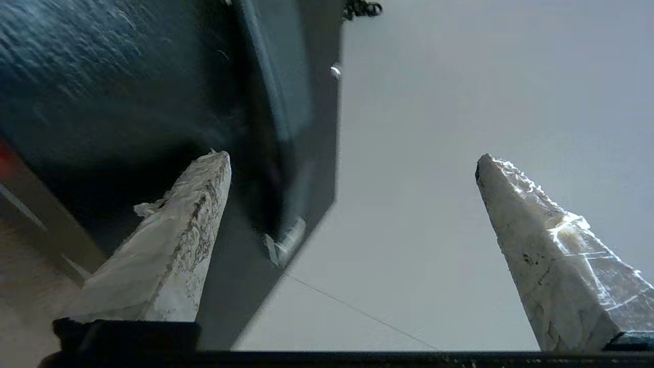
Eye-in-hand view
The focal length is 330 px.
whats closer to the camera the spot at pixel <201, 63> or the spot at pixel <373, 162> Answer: spot at pixel <201, 63>
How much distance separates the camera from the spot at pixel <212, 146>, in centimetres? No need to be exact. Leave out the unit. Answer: 12
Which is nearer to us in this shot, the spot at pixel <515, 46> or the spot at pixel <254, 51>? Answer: spot at pixel <254, 51>
